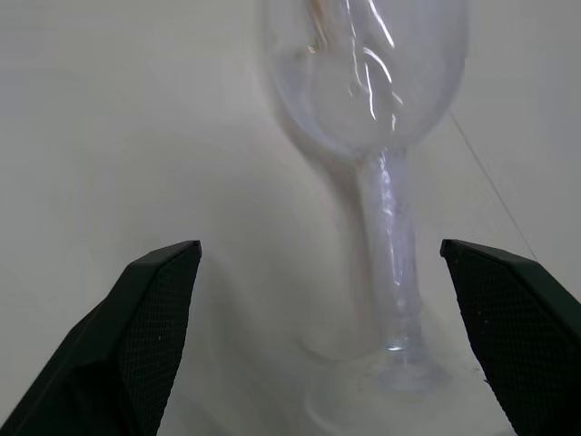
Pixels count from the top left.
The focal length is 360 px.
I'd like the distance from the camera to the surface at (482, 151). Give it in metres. 0.209 metres, roughly.
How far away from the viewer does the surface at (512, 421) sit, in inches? Approximately 2.8 inches.
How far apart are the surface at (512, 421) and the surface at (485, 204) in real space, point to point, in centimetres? Approximately 15.7 centimetres.
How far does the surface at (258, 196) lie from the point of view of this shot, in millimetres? Its depth is about 150 millimetres.
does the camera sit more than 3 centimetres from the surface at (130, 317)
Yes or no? yes
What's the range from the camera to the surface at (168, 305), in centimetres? 7.7 centimetres, roughly.
